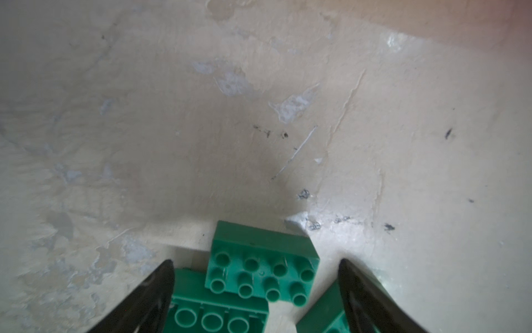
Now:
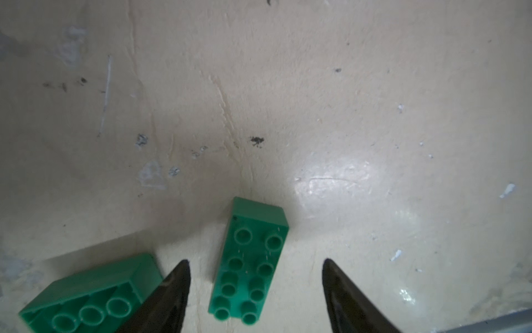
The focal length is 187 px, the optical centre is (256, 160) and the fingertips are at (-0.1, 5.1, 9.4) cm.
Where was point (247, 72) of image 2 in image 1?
[407, 177]
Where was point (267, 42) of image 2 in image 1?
[431, 162]
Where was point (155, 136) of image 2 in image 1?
[315, 195]
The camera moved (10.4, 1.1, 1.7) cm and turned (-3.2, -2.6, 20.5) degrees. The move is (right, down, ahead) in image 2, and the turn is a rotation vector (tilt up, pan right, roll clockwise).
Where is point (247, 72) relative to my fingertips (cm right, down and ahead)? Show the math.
Match in image 1: (407, 177)
Lens distortion: small
Without the rotation = (407, 177) rotated by (3.2, 2.6, -20.5) degrees = (416, 109)
Disparity in x = 416 - 247 = 169 px
Pixels from centre = 416 - 256 = 160 px
Depth = (focal length * move right - pixels from centre * move ahead) / disparity = (187 * 10.4 - 160 * 1.7) / 169 = (1944.8 - 272) / 169 = 1672.8 / 169 = 9.9 cm
Right of the camera ≈ -0.5 cm
Down from the camera ≈ -4.4 cm
From the fingertips = (right, down, depth) - fingertips = (-0.5, -4.4, 9.9) - (-0.1, 5.1, 9.4) = (-0.4, -9.5, 0.5) cm
If I closed now, would that point be between the fingertips? no
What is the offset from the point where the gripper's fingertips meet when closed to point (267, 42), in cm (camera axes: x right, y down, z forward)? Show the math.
Match in image 1: (431, 162)
Lens distortion: small
Without the rotation = (431, 162) rotated by (3.2, 2.6, -20.5) degrees = (436, 85)
Disparity in x = 436 - 267 = 169 px
Pixels from centre = 436 - 256 = 180 px
Depth = (focal length * move right - pixels from centre * move ahead) / disparity = (187 * 10.4 - 180 * 1.7) / 169 = (1944.8 - 306) / 169 = 1638.8 / 169 = 9.7 cm
Right of the camera ≈ 0.6 cm
Down from the camera ≈ -5.7 cm
From the fingertips = (right, down, depth) - fingertips = (0.6, -5.7, 9.7) - (-0.1, 5.1, 9.4) = (0.7, -10.8, 0.3) cm
If I closed now, would that point be between the fingertips? no
